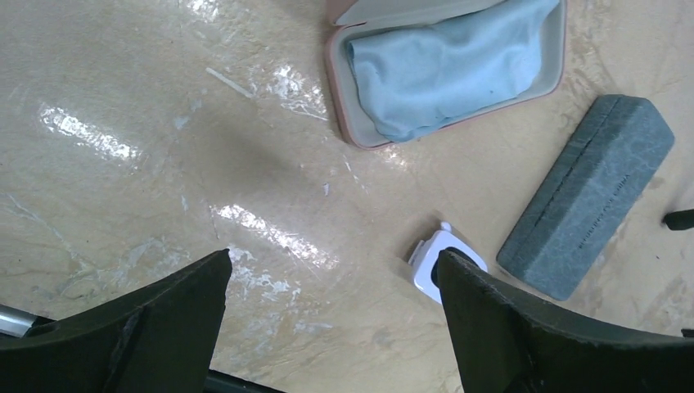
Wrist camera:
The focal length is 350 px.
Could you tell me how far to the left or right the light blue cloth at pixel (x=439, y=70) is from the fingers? right: 6.0 centimetres
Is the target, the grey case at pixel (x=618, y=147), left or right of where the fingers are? right
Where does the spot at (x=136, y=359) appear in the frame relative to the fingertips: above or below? below
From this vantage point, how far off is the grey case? 25.3 centimetres
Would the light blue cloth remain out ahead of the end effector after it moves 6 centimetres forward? yes
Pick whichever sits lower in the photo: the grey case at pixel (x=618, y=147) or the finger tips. the finger tips
